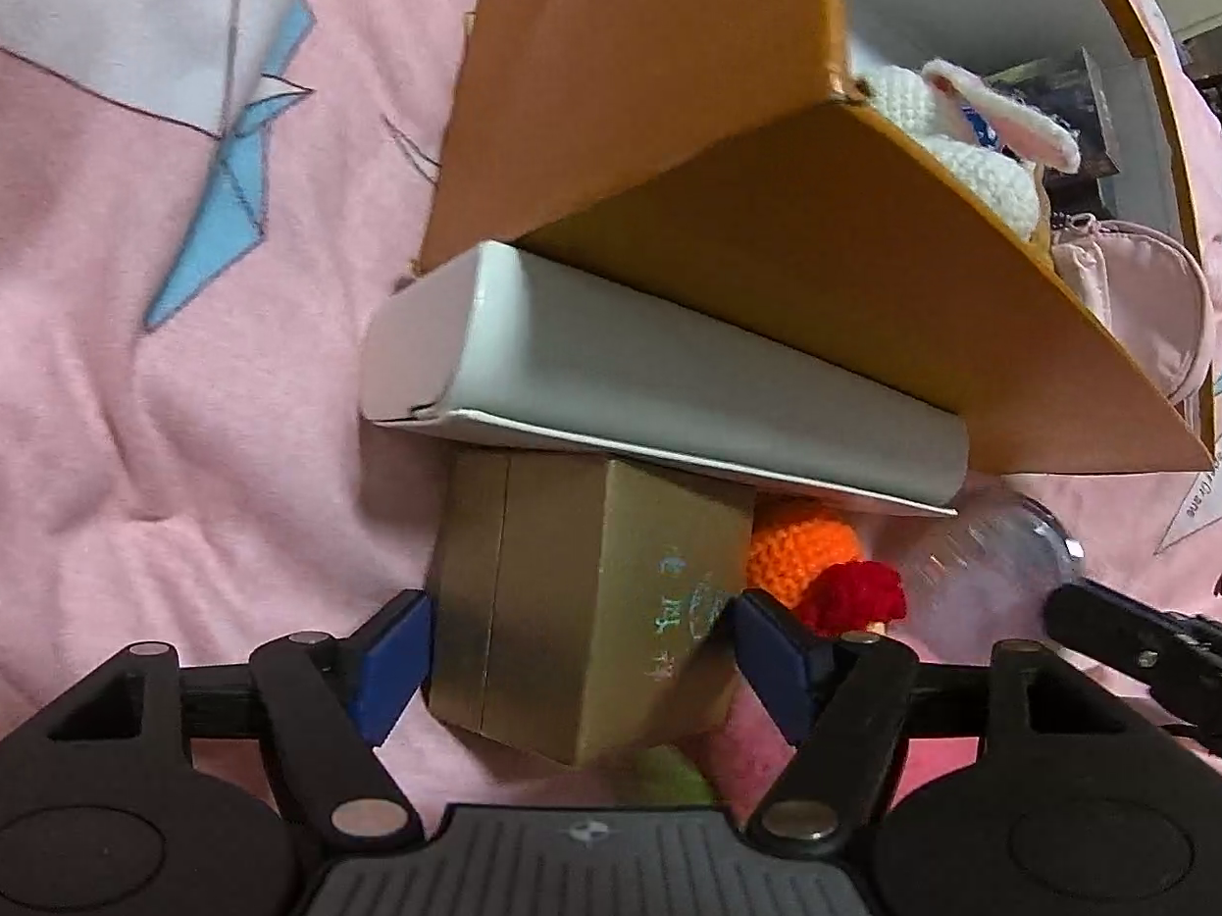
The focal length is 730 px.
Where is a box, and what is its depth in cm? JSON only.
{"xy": [581, 580], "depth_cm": 13.0}
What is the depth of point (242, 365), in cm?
13.4
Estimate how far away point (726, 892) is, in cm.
5.1
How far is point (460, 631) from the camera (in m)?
0.147
